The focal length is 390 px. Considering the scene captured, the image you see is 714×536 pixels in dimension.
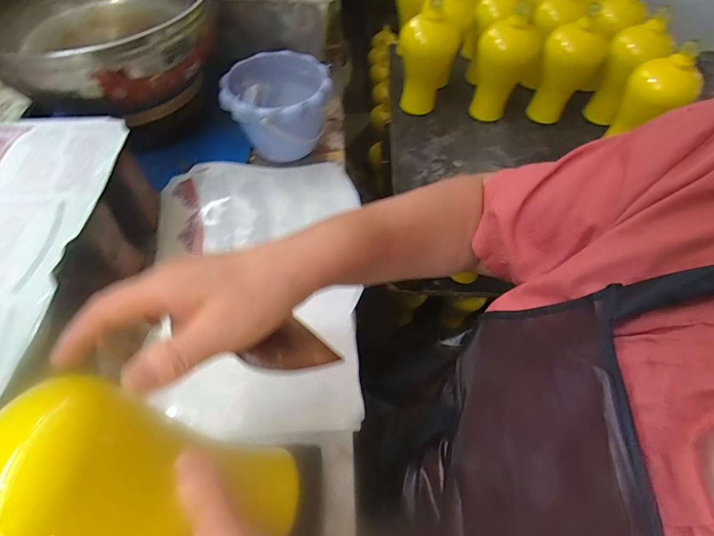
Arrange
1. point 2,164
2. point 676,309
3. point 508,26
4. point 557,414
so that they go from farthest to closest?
1. point 508,26
2. point 2,164
3. point 557,414
4. point 676,309

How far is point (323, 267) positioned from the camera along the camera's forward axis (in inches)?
9.43

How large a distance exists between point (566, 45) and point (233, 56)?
2.085 feet

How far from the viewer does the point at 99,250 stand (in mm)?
454

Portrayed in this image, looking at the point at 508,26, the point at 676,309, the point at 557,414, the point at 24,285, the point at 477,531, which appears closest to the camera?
the point at 676,309

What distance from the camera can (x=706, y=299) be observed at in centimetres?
18.9

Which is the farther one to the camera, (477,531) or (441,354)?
(441,354)

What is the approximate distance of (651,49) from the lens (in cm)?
72.1

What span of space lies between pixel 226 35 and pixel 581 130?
0.75 meters

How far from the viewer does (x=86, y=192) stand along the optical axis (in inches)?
16.32

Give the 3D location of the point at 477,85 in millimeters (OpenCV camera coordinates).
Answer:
(260, -394, 838)

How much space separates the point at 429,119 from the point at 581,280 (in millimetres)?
663

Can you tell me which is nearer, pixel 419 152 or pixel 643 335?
pixel 643 335

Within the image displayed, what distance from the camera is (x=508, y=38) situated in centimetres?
70.8

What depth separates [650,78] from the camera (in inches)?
25.30

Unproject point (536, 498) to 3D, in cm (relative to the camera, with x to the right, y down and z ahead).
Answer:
(10.3, 13.3, 22.4)

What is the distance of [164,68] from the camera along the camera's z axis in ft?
1.63

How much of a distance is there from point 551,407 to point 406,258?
5.76 inches

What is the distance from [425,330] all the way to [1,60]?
949 mm

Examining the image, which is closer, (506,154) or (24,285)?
(24,285)

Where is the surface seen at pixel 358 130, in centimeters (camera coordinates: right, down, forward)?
(0.6, -40.5, 114.5)

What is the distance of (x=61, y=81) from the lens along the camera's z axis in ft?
1.57

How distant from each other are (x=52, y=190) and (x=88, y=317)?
0.934 ft
